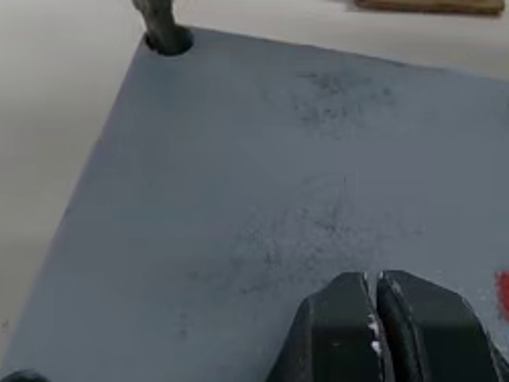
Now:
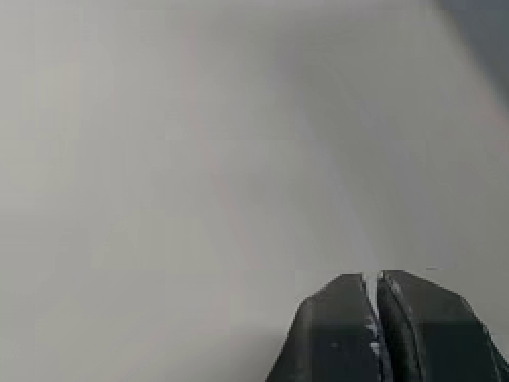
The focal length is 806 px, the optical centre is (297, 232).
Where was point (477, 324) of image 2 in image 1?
on the gripper
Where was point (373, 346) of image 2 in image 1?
on the gripper
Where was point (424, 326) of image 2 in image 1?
on the gripper
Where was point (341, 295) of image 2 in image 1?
on the gripper
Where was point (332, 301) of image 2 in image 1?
on the gripper
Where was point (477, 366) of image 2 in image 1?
on the gripper
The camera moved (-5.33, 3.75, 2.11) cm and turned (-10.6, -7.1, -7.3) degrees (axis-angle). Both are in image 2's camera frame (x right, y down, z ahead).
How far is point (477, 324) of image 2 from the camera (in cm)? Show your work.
In image 1: it moves with the camera, so can't triangulate
Depth by eye ~ 7.5 cm
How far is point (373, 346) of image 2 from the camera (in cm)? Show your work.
In image 1: it moves with the camera, so can't triangulate
Depth by eye ~ 7.3 cm
